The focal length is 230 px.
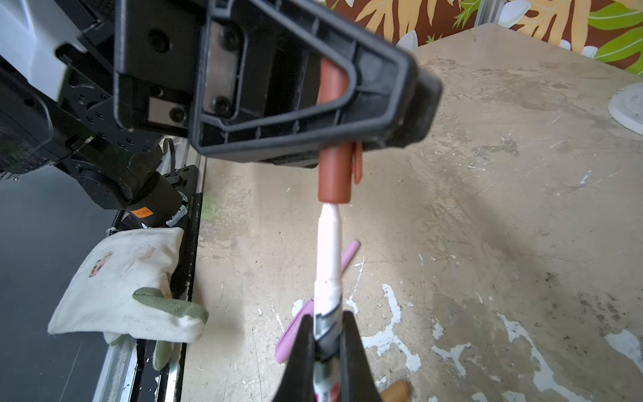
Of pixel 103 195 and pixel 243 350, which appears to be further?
pixel 103 195

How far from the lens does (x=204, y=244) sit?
31.8 cm

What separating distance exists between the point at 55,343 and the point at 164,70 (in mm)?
383

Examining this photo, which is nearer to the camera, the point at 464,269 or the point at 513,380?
the point at 513,380

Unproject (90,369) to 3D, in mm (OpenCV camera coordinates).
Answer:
(-250, 171, 245)

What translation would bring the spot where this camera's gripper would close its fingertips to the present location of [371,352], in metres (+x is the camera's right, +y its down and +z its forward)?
(0.047, 0.079, 0.111)

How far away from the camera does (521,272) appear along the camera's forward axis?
21.9cm

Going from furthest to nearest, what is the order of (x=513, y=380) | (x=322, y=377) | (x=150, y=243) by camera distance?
(x=150, y=243), (x=513, y=380), (x=322, y=377)

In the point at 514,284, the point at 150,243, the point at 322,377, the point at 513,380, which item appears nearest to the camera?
the point at 322,377

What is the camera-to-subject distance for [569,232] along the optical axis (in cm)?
23.0

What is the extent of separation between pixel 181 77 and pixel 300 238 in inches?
8.87

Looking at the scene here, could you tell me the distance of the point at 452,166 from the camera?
310mm

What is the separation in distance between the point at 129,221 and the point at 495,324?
1.579 feet

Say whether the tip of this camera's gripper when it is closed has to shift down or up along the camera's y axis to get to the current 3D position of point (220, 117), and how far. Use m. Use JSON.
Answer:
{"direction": "up", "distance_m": 0.079}

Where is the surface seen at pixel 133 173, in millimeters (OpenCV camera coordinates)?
(-222, -30, 268)

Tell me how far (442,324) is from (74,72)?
348 mm

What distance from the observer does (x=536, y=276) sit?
0.21 metres

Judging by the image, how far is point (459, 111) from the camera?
1.220 ft

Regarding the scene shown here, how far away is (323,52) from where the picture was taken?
0.06 m

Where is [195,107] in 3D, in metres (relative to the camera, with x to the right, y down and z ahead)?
(-0.048, -0.033, 0.087)

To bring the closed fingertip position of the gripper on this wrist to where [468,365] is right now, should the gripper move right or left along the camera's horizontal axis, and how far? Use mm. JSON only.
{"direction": "right", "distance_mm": 122}

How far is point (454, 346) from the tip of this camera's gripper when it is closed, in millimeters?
169

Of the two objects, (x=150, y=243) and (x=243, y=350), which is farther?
(x=150, y=243)

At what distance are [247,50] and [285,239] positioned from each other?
23.8cm

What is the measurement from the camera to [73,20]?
14.3cm

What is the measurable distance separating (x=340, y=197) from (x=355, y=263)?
0.668 feet

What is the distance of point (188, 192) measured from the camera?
1.232 feet
